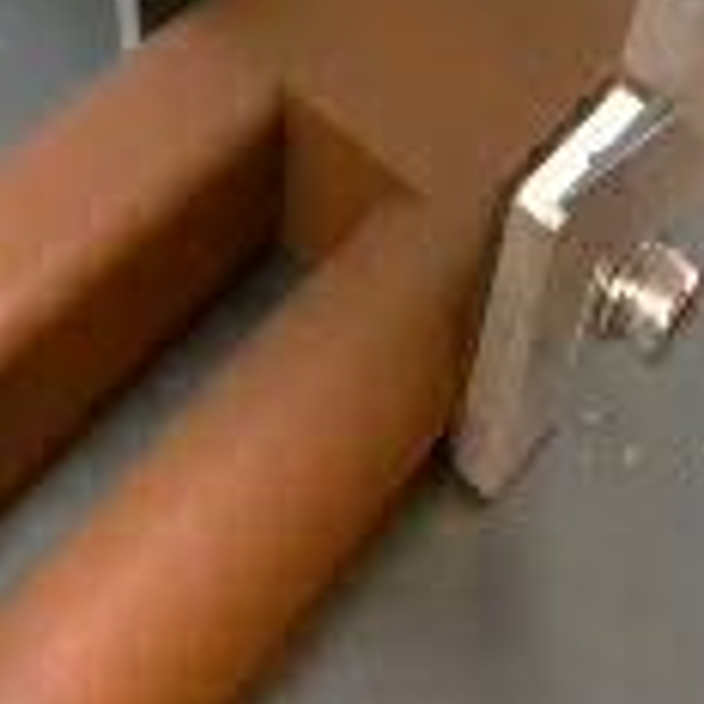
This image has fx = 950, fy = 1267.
Question: What depth would a depth sensor at the camera report for the spot at x=124, y=500, in mm? Format: JSON
Answer: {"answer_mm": 113}

Question: Who is nearer to the camera, the spot at x=245, y=494 or the spot at x=543, y=403? Format: JSON
Answer: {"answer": "spot at x=245, y=494"}

Question: Let me know the depth of the spot at x=324, y=567. [mm] Format: JSON
Answer: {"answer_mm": 123}

Question: Taking depth into account, what's the distance between the peg located at x=239, y=482 and the spot at x=63, y=670, in mm? Format: JSON
Answer: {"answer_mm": 27}

Question: How far is the peg located at x=239, y=482 from me, looking through this camera, in mm? Format: JSON
Answer: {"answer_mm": 114}

